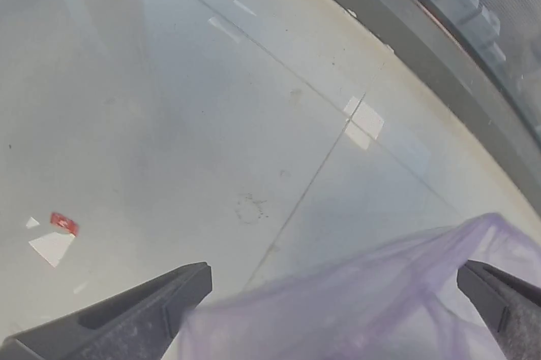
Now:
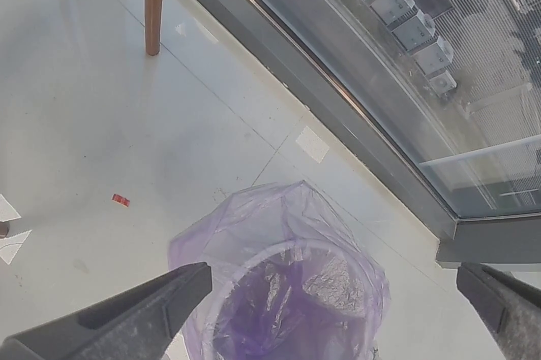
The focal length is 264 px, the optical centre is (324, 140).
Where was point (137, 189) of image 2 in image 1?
[92, 204]
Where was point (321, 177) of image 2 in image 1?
[422, 161]
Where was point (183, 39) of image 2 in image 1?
out of view
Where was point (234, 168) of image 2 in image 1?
[276, 154]
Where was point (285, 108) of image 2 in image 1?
[355, 48]
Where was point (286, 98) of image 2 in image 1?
[355, 33]
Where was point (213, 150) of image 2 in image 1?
[234, 120]
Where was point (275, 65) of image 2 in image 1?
out of view
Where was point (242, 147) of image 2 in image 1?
[288, 114]
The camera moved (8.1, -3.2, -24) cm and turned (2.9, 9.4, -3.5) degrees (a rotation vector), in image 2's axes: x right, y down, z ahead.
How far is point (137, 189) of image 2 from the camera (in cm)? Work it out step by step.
In image 1: (92, 204)
Lens distortion: too large to triangulate
Depth by eye: about 38.5 cm
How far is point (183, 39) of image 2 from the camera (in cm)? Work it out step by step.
In image 1: out of view, so can't triangulate
Depth by eye: about 48.2 cm
